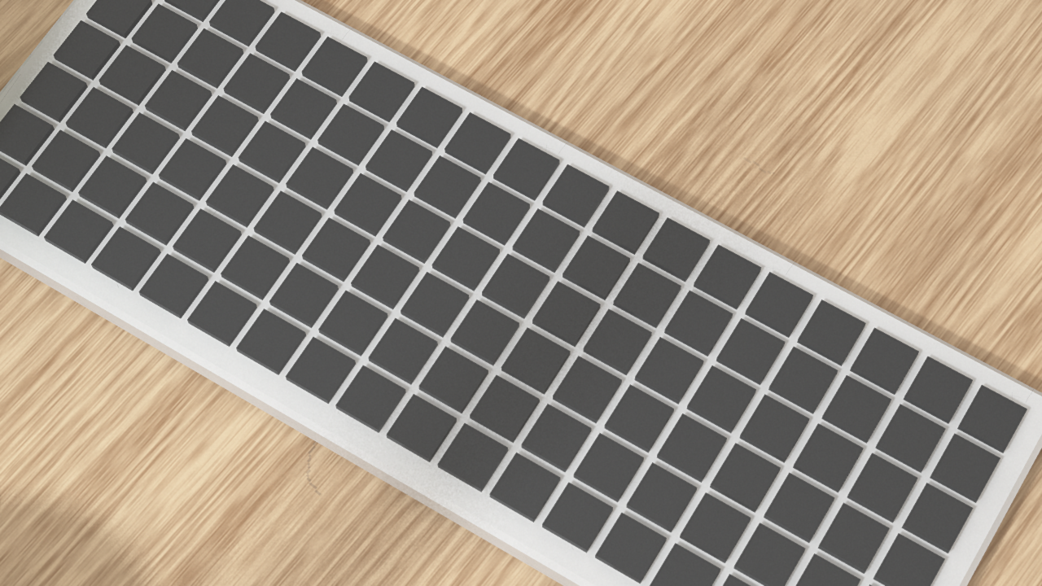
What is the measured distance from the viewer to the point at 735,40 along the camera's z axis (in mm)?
760

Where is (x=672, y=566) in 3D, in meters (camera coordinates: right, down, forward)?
(0.046, 0.084, 0.666)

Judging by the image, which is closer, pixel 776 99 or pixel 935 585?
pixel 935 585

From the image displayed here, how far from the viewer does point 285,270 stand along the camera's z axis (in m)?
0.71

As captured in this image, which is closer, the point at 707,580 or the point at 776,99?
the point at 707,580

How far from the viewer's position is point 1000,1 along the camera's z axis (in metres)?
0.77

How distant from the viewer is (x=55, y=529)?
0.69m

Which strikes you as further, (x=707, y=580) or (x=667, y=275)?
(x=667, y=275)

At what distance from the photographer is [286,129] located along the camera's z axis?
0.73 meters

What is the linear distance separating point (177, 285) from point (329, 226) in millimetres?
53

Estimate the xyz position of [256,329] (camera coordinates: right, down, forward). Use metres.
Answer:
(-0.085, 0.012, 0.699)

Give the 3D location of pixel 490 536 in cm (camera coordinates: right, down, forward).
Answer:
(-0.9, 7.6, 67.9)

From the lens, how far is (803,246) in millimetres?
728

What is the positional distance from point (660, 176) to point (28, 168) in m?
0.21

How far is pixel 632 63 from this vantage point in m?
0.76

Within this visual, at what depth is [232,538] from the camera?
68.9cm

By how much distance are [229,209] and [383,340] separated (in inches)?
2.76

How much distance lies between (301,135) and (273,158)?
0.53 inches

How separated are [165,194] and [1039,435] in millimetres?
292

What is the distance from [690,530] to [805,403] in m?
0.06

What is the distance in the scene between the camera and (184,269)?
708 mm
